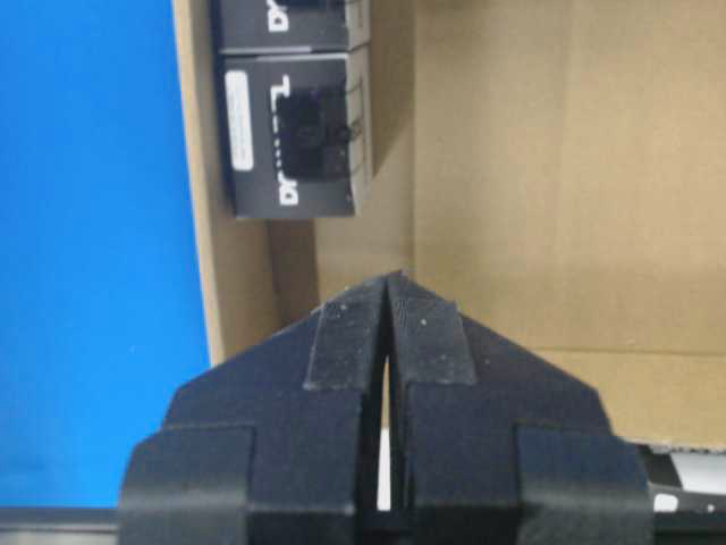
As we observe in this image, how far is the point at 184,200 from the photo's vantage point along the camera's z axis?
0.339 m

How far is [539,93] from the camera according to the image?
0.302m

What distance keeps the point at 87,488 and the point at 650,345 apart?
30.4 centimetres

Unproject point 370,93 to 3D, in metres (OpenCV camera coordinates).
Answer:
(0.005, -0.080, 0.312)

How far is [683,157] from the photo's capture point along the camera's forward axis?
0.995 ft

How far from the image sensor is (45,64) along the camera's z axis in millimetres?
325

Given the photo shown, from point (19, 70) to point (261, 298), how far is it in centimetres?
14.7

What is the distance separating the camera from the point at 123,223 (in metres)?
0.347

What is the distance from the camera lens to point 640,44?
29.1cm

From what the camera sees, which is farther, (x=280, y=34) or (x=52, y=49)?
(x=52, y=49)

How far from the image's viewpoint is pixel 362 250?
0.337 m

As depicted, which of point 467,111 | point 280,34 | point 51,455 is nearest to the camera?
point 280,34

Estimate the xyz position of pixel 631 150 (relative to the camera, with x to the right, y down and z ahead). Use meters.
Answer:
(0.113, -0.055, 0.305)

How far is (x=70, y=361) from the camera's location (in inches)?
14.91

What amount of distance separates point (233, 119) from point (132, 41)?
0.082 metres

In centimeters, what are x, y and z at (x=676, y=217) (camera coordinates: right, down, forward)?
(13.5, -2.8, 31.2)

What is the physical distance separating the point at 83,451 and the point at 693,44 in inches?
13.89

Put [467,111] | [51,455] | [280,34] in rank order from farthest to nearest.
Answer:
[51,455] > [467,111] > [280,34]

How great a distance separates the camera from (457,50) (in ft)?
0.989

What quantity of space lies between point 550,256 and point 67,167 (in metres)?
0.224

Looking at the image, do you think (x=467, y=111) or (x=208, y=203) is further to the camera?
(x=467, y=111)

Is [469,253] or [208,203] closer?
[208,203]

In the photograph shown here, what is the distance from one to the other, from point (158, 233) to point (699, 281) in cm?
24.4
